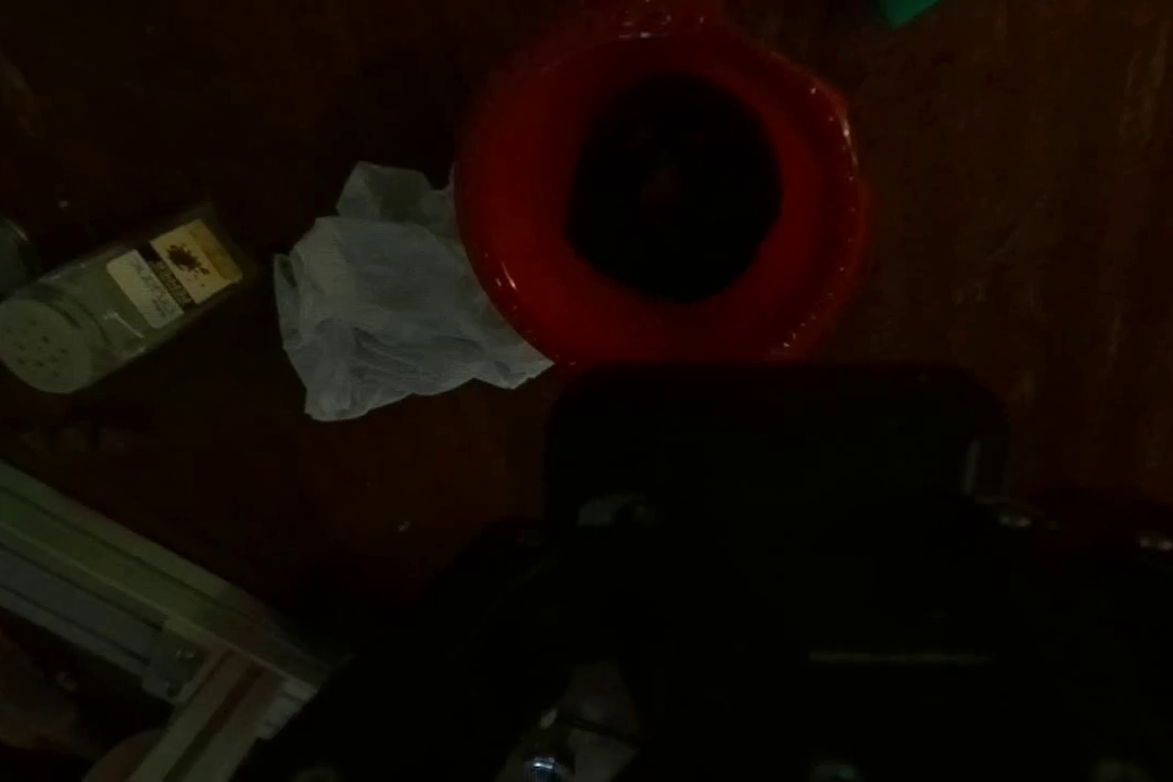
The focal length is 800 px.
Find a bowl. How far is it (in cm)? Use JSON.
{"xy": [524, 216], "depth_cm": 31.2}
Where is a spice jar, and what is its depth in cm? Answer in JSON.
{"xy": [127, 298], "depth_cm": 31.6}
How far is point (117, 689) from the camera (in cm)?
61.4
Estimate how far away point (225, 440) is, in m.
0.455
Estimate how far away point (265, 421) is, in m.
0.442
